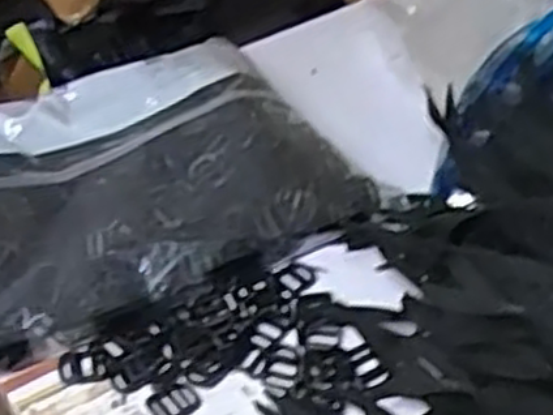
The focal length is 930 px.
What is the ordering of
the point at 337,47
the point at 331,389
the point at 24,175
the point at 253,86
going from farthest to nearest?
the point at 337,47 → the point at 253,86 → the point at 24,175 → the point at 331,389

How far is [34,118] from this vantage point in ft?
2.454

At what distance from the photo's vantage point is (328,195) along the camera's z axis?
72.3cm

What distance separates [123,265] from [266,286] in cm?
11.2

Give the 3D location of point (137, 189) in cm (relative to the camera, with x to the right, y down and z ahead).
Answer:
(-11.0, -1.4, 73.2)

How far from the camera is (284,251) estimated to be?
711 millimetres

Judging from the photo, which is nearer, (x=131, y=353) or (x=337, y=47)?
(x=131, y=353)

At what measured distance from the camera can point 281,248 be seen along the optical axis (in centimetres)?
70.9

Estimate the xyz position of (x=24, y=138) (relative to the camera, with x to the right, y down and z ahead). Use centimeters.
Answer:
(-20.3, -5.5, 73.9)

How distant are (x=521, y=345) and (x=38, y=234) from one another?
379mm

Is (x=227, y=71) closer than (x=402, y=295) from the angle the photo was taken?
No

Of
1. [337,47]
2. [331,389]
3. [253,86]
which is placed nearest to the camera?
[331,389]

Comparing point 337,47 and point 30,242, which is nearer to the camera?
point 30,242

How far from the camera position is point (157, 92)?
779mm

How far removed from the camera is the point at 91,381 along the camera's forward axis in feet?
2.112

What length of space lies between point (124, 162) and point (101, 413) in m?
0.213

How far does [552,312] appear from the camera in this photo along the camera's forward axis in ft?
1.536

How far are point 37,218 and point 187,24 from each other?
48.4 cm

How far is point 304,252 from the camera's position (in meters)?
0.721

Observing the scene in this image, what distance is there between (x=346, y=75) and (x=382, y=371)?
36.0 centimetres

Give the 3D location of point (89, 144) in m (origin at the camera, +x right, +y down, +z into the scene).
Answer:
(-0.152, -0.051, 0.748)

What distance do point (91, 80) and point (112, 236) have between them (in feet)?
0.515

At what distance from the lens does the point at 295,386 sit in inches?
25.18
